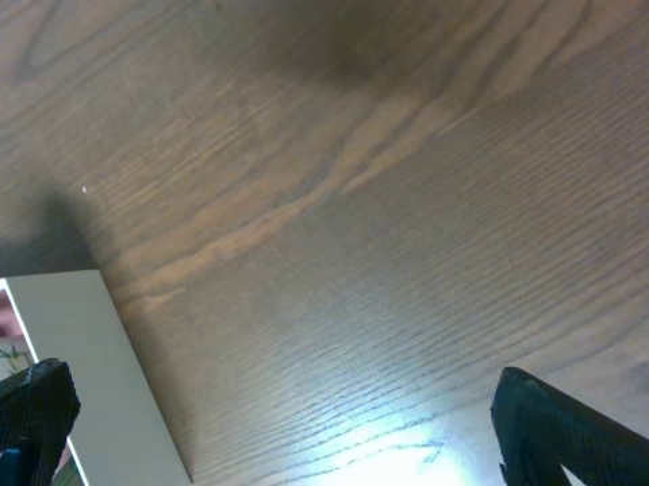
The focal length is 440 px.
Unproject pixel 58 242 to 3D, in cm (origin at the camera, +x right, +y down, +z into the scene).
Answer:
(-22.8, -0.1, 35.3)

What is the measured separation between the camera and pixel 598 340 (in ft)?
0.94

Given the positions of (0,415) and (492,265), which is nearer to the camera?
(0,415)

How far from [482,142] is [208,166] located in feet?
0.63

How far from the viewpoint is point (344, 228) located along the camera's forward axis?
0.31 m

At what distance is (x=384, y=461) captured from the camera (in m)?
0.31

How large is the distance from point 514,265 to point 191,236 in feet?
0.74

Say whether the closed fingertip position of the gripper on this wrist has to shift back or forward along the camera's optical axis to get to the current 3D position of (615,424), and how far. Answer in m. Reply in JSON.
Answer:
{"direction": "back", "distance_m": 0.021}

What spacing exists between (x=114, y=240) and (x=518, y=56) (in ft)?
1.05

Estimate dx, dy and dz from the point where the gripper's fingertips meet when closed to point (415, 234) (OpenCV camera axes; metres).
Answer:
(0.071, -0.040, 0.209)

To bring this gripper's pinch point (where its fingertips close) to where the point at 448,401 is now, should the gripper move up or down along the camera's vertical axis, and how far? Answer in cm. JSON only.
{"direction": "down", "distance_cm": 7.1}

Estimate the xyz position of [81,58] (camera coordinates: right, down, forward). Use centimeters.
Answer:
(-20.5, -15.7, 34.9)

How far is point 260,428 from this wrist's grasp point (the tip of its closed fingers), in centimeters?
25.3

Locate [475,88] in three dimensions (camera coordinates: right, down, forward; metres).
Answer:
(0.097, -0.101, 0.296)

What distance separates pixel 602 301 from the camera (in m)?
0.28

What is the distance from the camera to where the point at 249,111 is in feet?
1.06

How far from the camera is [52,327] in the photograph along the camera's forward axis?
0.893ft

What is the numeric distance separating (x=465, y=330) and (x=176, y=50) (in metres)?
0.30

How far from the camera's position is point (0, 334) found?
334 mm

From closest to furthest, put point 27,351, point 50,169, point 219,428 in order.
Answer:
point 27,351 < point 219,428 < point 50,169

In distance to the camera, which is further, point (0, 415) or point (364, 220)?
point (364, 220)

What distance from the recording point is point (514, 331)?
0.960ft

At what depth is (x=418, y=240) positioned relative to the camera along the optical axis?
0.993 ft

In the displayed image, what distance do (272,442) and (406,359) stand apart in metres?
0.12

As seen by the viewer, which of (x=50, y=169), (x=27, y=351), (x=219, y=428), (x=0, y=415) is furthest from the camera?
(x=50, y=169)

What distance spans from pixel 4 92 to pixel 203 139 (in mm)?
205
